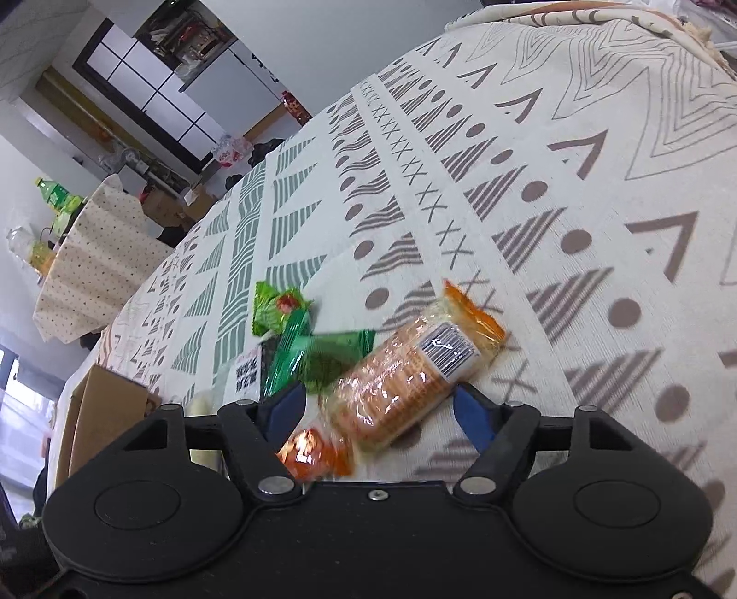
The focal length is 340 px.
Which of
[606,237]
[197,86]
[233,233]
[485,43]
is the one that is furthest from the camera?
[197,86]

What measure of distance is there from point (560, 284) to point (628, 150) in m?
0.099

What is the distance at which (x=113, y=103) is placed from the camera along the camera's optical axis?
2004 millimetres

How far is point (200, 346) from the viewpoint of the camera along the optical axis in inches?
12.90

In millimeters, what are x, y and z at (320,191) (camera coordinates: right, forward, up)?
(-57, 327, 111)

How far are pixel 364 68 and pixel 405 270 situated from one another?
1.331m

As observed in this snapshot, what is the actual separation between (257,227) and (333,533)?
1.247 feet

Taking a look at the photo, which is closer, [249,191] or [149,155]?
[249,191]

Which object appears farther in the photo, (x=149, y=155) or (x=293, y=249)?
(x=149, y=155)

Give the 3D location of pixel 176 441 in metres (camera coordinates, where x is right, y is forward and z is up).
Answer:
(-0.047, 0.065, -0.032)

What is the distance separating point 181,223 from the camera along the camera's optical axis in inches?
69.64

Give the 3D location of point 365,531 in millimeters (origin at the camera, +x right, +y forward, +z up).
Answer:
(-2, 46, -37)

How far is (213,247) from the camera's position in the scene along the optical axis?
44.9 centimetres

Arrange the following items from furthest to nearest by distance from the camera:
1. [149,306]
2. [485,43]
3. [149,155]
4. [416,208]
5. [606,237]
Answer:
[149,155] > [149,306] > [485,43] > [416,208] > [606,237]

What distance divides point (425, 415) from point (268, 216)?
310 millimetres

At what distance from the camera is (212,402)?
26.3cm

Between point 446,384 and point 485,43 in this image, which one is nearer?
point 446,384

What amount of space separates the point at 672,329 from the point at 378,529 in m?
0.136

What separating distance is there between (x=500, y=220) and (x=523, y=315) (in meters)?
0.063

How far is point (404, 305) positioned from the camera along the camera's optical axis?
0.659ft

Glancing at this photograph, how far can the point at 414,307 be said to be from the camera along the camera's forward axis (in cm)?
19.6

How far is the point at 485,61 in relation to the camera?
269mm

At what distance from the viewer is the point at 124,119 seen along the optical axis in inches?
84.84
